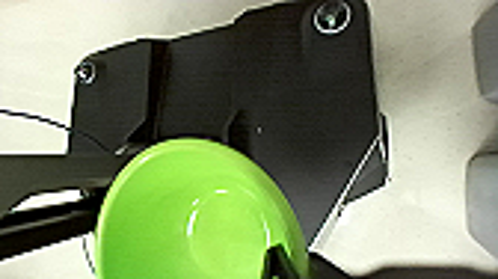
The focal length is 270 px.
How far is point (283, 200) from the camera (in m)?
0.149
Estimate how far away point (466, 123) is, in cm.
58.7
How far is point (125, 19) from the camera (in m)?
0.946
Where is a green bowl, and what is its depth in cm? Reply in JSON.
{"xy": [197, 212], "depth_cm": 17.5}
